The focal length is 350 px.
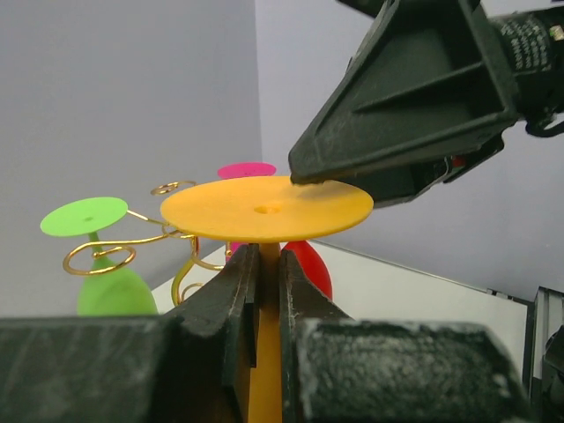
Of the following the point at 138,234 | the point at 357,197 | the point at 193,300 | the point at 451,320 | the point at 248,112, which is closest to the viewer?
the point at 193,300

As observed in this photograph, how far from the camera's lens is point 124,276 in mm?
361

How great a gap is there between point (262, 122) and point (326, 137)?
89.3 cm

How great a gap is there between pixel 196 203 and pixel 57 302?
68.1cm

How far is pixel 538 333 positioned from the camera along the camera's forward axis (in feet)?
2.015

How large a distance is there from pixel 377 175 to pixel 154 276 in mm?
743

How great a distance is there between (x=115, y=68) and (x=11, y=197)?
283 mm

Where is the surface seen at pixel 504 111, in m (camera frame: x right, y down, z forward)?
(0.078, -0.037, 0.121)

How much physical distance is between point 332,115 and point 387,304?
64.2cm

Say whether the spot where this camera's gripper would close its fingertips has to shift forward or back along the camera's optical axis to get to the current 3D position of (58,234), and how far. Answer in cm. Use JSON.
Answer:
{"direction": "forward", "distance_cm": 14.8}

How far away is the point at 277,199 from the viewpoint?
0.129 metres

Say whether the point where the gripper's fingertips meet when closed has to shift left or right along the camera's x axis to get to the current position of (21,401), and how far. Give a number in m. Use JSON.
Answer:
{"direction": "left", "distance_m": 0.018}

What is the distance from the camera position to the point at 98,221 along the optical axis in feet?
1.056

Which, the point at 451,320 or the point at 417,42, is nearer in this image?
the point at 417,42

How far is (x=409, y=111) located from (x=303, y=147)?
4.5 centimetres

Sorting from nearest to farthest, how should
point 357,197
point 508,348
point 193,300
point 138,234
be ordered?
1. point 193,300
2. point 357,197
3. point 508,348
4. point 138,234

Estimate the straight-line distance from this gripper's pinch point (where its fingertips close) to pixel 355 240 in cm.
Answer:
82.3

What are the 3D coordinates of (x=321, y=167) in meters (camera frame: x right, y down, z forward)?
(0.013, -0.018, 0.130)

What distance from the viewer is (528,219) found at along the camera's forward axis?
68.6 centimetres

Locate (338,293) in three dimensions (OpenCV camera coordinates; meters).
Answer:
(0.115, 0.169, 0.749)

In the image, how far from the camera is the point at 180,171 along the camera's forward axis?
0.805 m

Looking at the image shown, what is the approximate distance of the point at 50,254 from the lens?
61.5 cm

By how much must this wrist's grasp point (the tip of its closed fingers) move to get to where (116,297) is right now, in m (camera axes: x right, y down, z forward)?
(-0.168, 0.068, 0.200)

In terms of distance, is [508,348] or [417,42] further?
[508,348]

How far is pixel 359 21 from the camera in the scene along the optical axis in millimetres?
741

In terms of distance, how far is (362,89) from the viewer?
13.9 centimetres

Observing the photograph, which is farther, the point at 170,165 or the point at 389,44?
the point at 170,165
